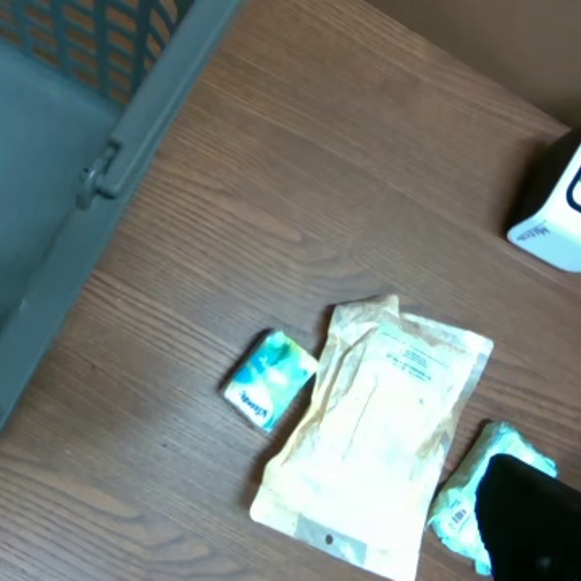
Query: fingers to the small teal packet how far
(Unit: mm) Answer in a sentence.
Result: I'd put it at 349 millimeters.
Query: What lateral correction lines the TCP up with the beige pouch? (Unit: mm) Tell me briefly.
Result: For the beige pouch: 108 millimeters right.
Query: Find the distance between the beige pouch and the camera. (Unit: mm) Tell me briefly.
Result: 436 millimeters or so.
